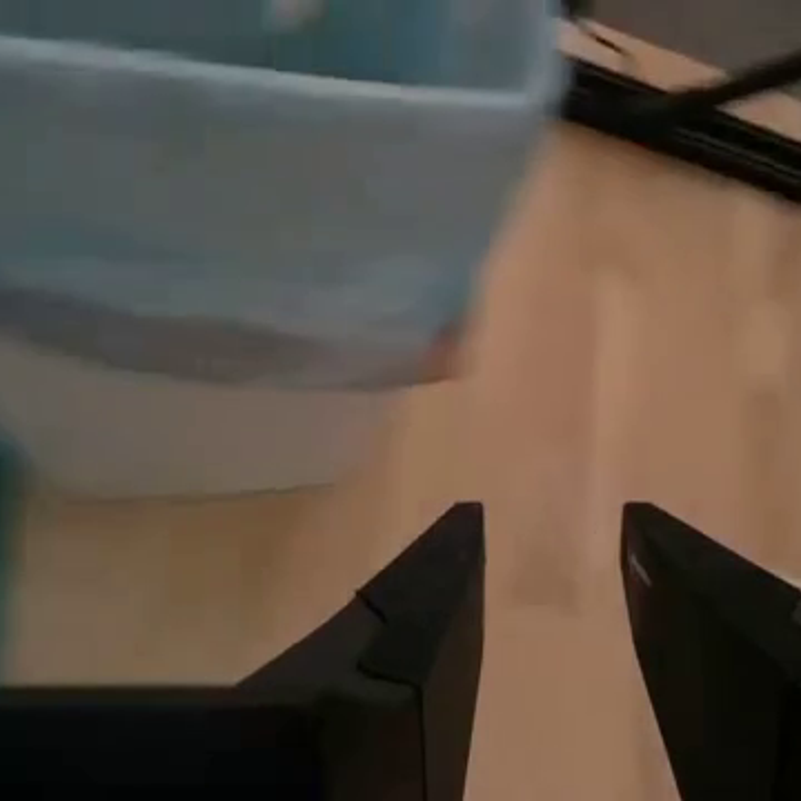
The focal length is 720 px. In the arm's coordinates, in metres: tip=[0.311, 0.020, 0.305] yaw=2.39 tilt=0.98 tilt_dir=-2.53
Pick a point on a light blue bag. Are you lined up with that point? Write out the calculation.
Light blue bag: pixel (205, 170)
Going straight down, the gripper lands at: (337, 785)
Gap right in the picture ~ -0.074 m
Gap up in the picture ~ 0.101 m
Picture right, in the arm's axes = (cos(yaw), sin(yaw)) = (cos(2.39), sin(2.39)) = (-0.731, 0.683)
Picture up, in the arm's axes = (-sin(yaw), cos(yaw)) = (-0.683, -0.731)
Move = gap right * picture right + gap up * picture up = -0.074 * (-0.731, 0.683) + 0.101 * (-0.683, -0.731) = (-0.015, -0.124) m
New position = tip + move = (0.311, 0.020) + (-0.015, -0.124) = (0.296, -0.104) m
Distance to move = sqrt((-0.015)**2 + (-0.124)**2) = 0.125 m
Lined up (within 0.02 m)? 0.125 >= 0.02, so no
